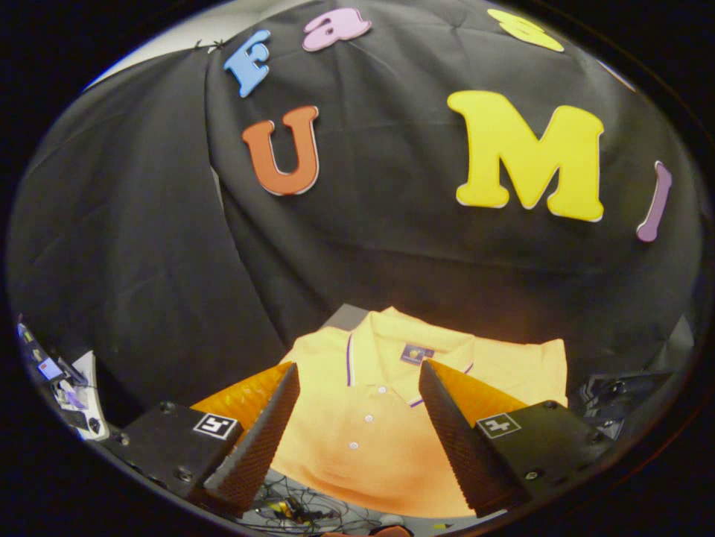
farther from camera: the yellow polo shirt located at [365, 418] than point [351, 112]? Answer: No
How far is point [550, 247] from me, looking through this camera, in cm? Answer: ~46.3 centimetres
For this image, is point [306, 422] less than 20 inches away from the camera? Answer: Yes
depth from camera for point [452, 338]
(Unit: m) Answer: ~0.257 metres
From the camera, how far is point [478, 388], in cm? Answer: ~9.6 centimetres
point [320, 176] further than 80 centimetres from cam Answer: No
